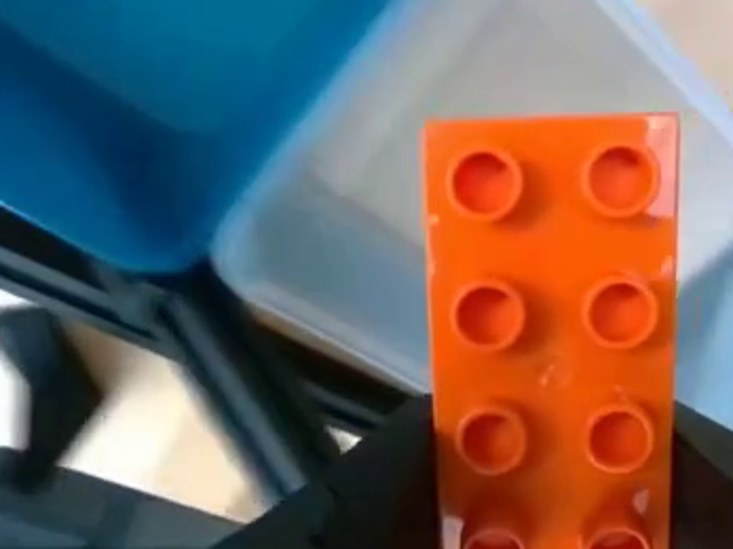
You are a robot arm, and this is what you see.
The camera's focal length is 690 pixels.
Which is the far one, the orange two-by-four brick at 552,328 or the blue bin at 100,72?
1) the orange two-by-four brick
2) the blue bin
2
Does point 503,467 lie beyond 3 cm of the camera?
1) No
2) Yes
2
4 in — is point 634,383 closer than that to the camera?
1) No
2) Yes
2
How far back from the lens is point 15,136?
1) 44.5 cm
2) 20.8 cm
2
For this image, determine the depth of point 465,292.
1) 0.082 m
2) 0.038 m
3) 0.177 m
1
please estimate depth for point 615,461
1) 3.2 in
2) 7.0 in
1
